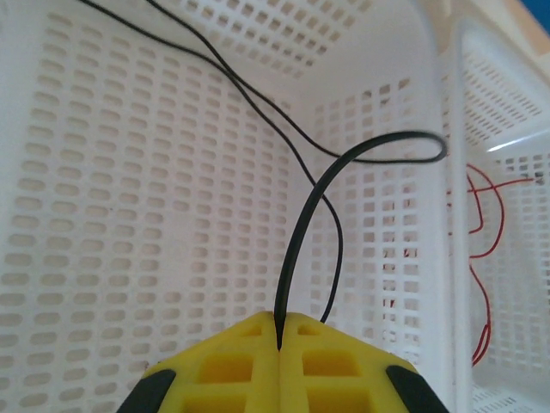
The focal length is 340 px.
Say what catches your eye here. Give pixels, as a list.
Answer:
- black cable [297, 232]

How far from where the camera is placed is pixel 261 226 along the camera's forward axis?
0.811 feet

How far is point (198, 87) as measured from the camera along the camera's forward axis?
230 millimetres

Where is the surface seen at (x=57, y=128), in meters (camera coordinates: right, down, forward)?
(-0.117, -0.041, 0.179)

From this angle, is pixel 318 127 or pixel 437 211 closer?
pixel 437 211

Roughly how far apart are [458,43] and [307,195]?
159 mm

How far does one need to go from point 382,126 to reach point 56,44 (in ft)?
0.67

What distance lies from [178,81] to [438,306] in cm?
21.5

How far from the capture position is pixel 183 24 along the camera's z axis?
0.21m

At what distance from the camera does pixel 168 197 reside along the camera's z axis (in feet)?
0.69

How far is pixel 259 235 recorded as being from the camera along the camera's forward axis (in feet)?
0.81

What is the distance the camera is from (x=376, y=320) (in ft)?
0.72

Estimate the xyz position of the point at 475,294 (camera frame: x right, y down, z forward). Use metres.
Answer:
(0.241, 0.107, 0.404)

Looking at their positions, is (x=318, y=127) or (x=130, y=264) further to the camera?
(x=318, y=127)

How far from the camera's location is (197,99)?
22.8cm

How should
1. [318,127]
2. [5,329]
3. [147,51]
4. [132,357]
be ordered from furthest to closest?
[318,127], [147,51], [132,357], [5,329]

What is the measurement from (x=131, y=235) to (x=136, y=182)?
31 mm

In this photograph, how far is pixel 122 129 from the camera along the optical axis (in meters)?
0.20
